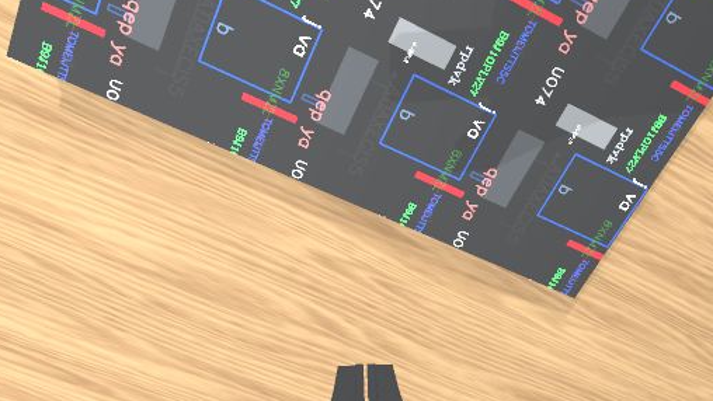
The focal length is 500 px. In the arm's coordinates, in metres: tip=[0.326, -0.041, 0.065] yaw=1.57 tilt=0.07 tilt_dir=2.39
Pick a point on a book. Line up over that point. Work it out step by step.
Book: at (404, 0)
Spot straight below the gripper: (349, 225)
Gap right in the picture ≈ 0.022 m
Gap up in the picture ≈ 0.096 m
Picture right, in the arm's axes = (cos(yaw), sin(yaw)) = (cos(1.57), sin(1.57)) = (0.001, 1.000)
Picture up, in the arm's axes = (-sin(yaw), cos(yaw)) = (-1.000, 0.001)
Move = gap right × picture right + gap up × picture up = 0.022 × (0.001, 1.000) + 0.096 × (-1.000, 0.001) = (-0.096, 0.022) m
Goal = tip + move = (0.326, -0.041) + (-0.096, 0.022) = (0.230, -0.019) m
Distance to move = √((-0.096)² + 0.022²) = 0.098 m
Lined up before moving (within 0.02 m)? 0.098 ≥ 0.02, so no
